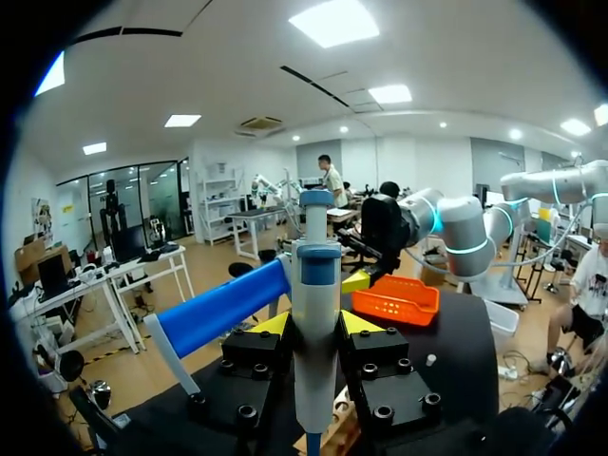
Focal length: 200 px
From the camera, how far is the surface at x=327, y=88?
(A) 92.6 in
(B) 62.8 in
(A)
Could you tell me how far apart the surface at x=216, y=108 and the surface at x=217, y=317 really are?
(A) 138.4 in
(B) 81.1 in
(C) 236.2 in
(A)
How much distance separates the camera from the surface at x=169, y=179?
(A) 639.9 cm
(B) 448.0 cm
(B)
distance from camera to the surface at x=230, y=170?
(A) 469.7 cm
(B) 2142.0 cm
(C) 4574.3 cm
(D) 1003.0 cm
(A)
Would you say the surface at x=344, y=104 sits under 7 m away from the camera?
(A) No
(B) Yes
(B)
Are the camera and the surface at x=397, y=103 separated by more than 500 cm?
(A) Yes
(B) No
(B)
